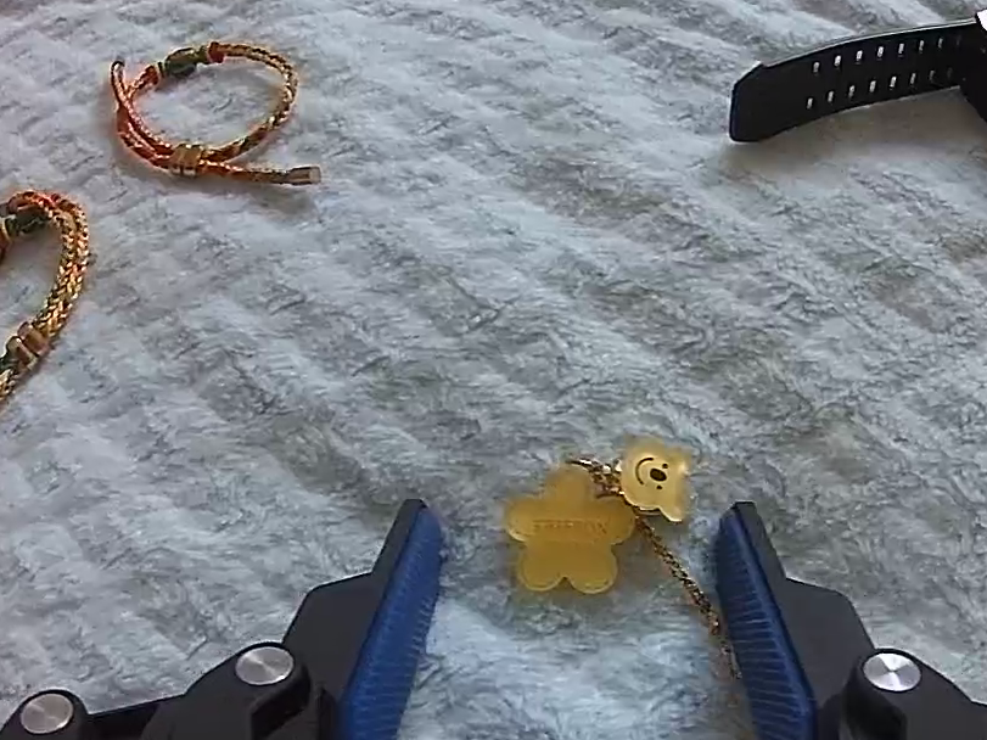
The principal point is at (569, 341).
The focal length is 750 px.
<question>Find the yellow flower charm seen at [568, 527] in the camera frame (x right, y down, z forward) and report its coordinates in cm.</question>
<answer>(-0.1, 2.7, 11.4)</answer>
